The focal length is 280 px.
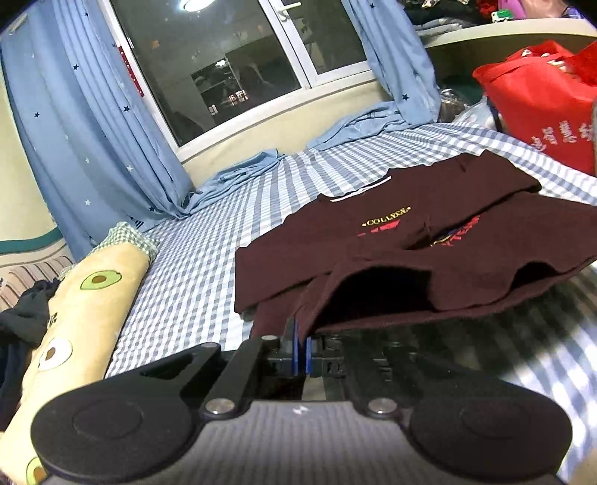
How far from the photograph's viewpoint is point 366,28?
3.072 feet

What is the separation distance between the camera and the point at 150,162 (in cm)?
113.7

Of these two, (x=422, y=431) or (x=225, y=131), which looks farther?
(x=225, y=131)

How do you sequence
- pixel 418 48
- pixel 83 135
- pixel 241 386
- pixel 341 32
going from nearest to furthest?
1. pixel 241 386
2. pixel 418 48
3. pixel 83 135
4. pixel 341 32

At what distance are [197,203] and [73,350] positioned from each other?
3.189 feet

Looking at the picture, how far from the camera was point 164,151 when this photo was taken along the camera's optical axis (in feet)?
3.890

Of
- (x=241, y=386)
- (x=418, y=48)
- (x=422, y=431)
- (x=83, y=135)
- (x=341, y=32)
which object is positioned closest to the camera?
(x=422, y=431)

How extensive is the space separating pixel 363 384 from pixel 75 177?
1812 millimetres

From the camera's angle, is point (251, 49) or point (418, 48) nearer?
point (418, 48)

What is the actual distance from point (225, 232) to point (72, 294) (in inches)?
21.44

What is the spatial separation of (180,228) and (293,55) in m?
1.101

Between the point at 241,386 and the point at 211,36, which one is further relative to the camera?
the point at 211,36

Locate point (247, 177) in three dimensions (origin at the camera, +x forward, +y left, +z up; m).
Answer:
(1.300, 0.263, 0.396)

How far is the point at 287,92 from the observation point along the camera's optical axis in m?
1.360

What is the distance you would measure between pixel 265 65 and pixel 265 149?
0.506 metres

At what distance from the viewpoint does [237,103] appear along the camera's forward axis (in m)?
1.363

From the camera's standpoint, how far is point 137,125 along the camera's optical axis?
3.428ft

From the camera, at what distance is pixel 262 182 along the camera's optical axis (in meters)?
1.190

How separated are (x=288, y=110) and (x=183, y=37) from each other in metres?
0.810

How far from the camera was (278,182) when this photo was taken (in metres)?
1.083

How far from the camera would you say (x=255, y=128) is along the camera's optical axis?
1.325 metres

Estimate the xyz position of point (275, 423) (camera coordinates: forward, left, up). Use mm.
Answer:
(54, 6, -37)

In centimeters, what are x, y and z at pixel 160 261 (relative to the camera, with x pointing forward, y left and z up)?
(95.0, 53.0, -1.3)
